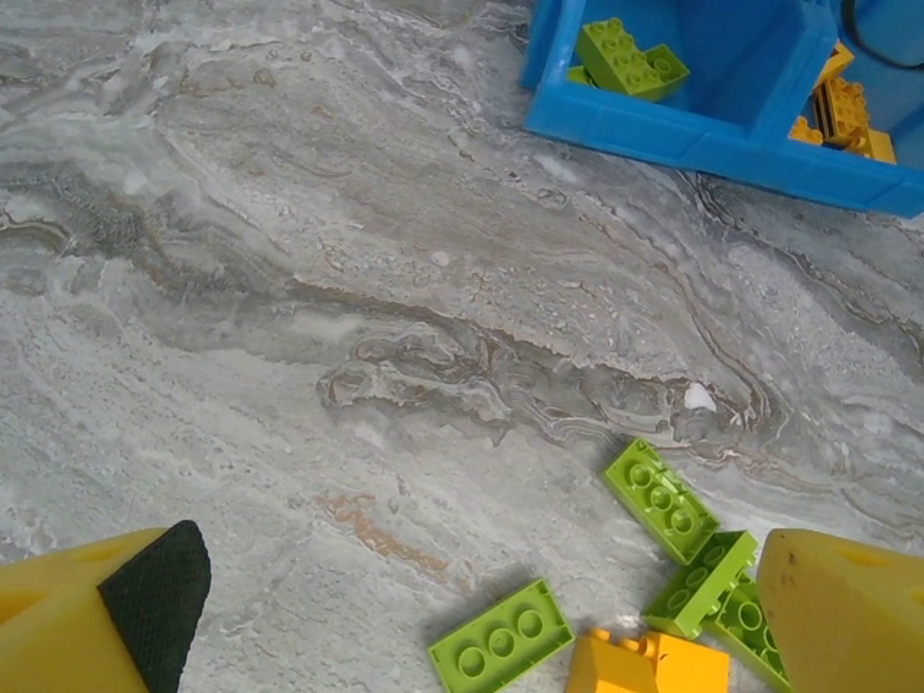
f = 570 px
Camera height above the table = 0.293 m
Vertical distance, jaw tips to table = 0.197 m
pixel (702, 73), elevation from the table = 0.023 m
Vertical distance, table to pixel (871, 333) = 0.000 m
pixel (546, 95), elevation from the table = 0.054 m
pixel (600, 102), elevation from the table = 0.055 m
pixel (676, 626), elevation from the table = 0.029 m
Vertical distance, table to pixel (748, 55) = 0.070 m
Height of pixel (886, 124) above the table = 0.034 m
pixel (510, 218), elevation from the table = 0.000 m
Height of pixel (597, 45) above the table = 0.038 m
